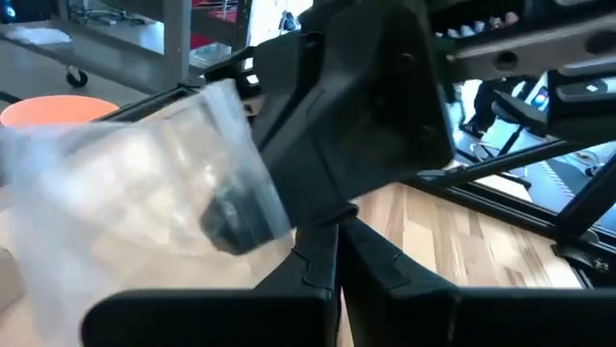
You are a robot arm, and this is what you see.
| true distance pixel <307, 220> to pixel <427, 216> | 0.453 metres |
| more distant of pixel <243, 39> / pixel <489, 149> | Pixel <489, 149> |
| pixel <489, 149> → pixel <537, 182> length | 0.480 metres |
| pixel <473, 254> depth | 0.450 metres |
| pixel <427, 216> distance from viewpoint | 0.499 metres |
